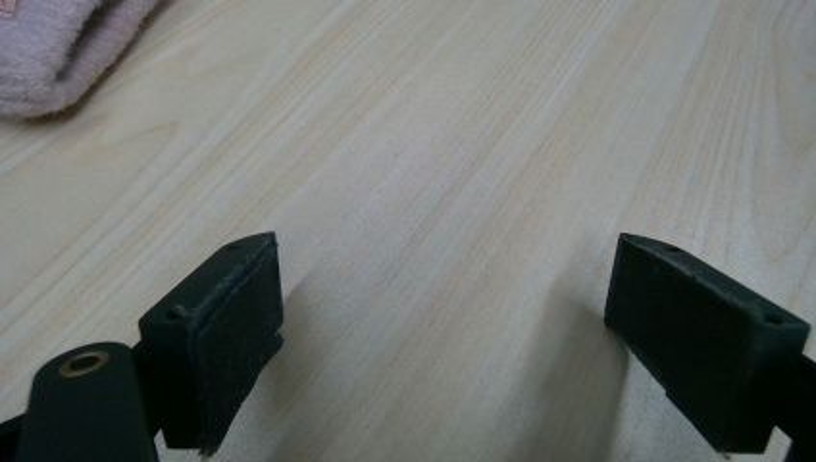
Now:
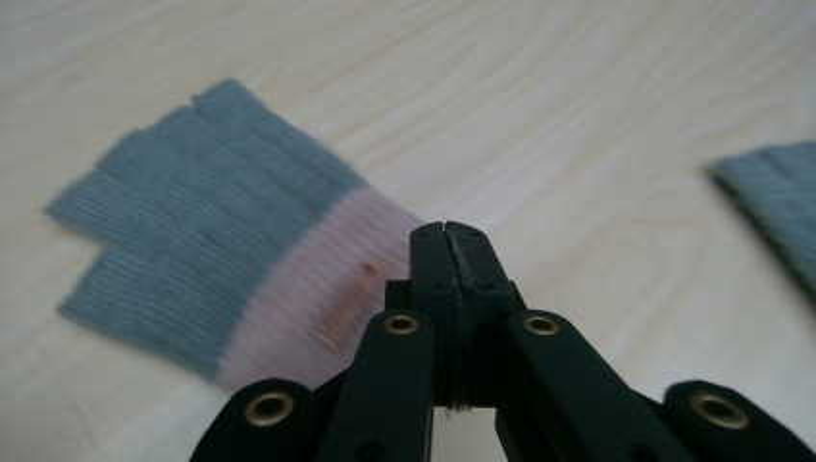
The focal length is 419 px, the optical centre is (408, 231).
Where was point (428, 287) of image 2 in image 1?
on the gripper
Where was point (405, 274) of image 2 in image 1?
out of view
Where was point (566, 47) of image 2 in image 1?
out of view
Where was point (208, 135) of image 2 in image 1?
out of view
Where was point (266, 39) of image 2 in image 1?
out of view
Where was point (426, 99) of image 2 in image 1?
out of view
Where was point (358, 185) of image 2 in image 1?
out of view
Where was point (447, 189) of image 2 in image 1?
out of view
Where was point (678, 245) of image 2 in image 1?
out of view
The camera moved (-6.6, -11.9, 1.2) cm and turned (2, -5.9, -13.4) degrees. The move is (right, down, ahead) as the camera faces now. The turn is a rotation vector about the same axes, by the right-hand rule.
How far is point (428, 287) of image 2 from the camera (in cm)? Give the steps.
Match in image 1: it moves with the camera, so can't triangulate
Depth by eye ≈ 8.0 cm
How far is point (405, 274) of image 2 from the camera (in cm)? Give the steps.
Match in image 1: out of view, so can't triangulate
Depth by eye ≈ 13.7 cm
